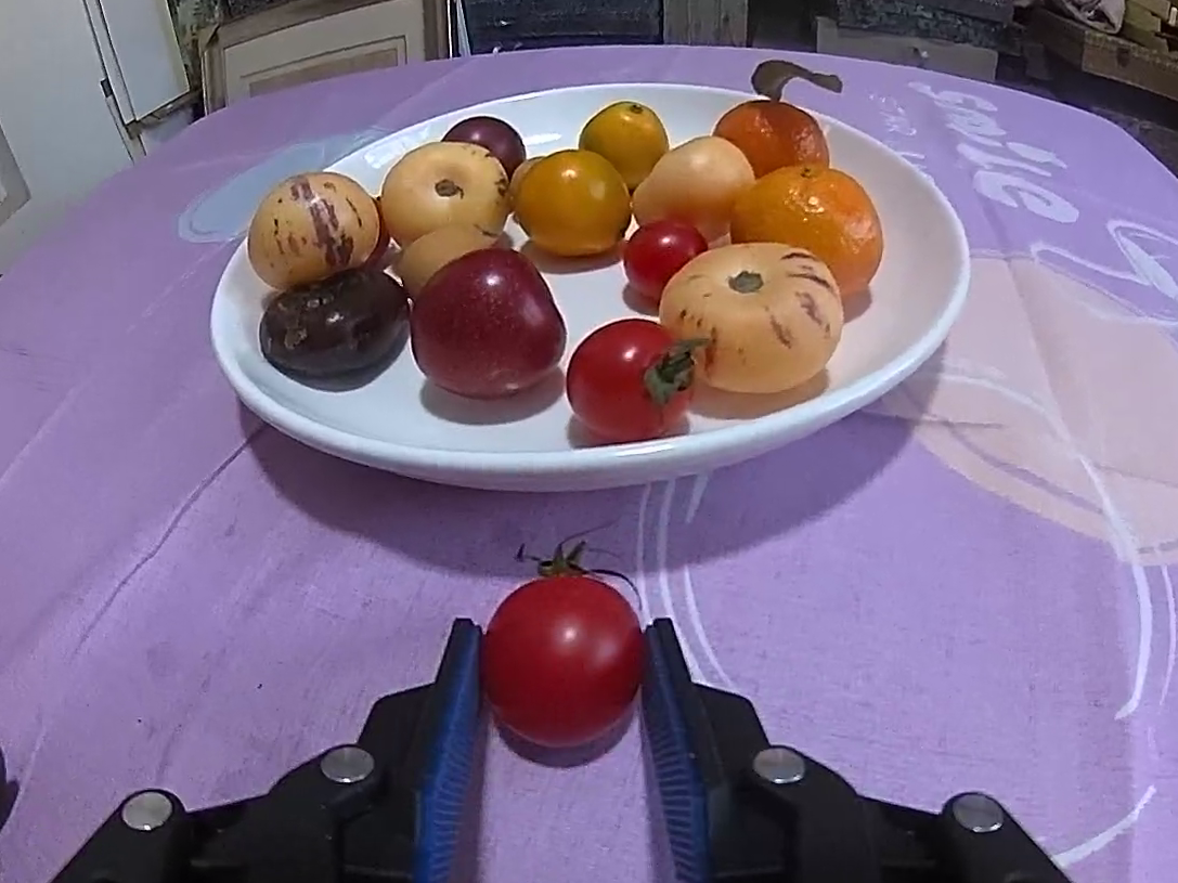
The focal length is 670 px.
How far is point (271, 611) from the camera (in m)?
0.16
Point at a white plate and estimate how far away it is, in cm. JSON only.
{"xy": [463, 457], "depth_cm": 13.0}
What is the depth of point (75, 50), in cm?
89.9
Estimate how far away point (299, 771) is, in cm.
7.4
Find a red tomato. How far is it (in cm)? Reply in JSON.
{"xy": [562, 674], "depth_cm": 10.8}
